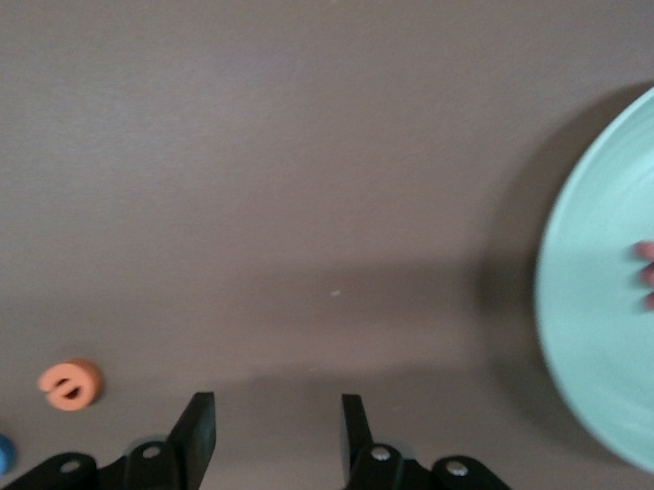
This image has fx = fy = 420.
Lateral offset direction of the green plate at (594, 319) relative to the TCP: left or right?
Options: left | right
right
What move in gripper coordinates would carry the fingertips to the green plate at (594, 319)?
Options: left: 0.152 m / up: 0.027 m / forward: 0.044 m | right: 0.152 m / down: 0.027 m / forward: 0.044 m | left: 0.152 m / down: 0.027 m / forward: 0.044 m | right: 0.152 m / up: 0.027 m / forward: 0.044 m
right: 0.152 m / up: 0.027 m / forward: 0.044 m
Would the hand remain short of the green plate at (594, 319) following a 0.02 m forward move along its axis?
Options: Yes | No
Yes
